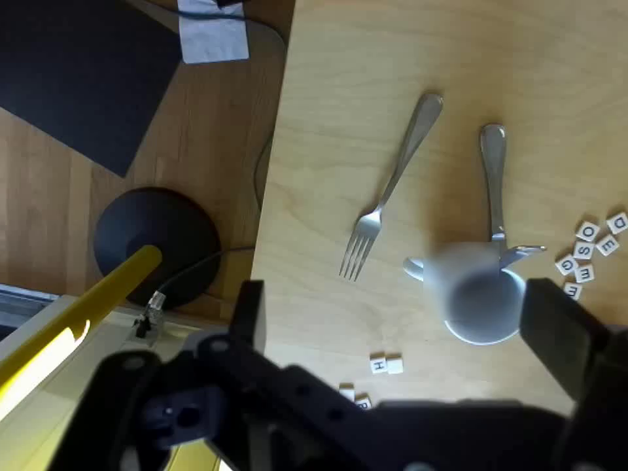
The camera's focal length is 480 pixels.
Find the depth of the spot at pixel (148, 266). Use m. 1.236 metres
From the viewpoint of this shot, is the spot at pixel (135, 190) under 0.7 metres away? no
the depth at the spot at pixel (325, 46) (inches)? 18.7 inches
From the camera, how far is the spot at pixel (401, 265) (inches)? 21.3 inches
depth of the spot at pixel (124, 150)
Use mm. 1306 millimetres
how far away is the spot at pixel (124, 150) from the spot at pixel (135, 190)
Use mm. 109 millimetres
